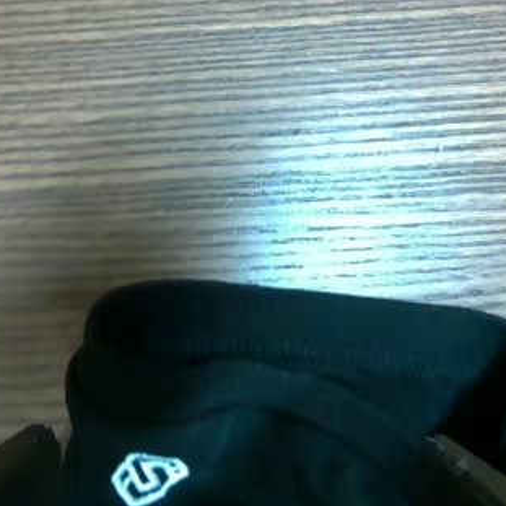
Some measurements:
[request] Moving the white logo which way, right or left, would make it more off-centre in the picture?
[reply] Left.
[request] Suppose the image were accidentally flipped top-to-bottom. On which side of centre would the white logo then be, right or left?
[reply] Left.
